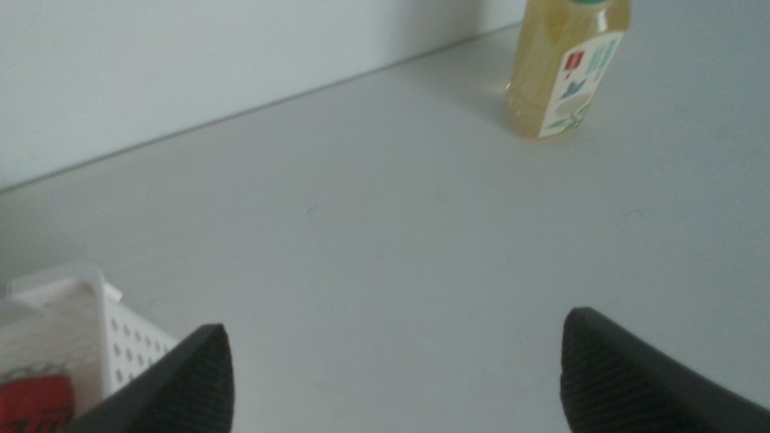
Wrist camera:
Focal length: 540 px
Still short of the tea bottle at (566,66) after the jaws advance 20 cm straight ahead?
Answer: yes
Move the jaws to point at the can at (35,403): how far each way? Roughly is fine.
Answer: 23 cm left, 17 cm down
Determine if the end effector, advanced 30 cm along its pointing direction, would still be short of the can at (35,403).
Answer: no
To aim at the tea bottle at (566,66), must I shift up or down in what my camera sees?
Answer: up
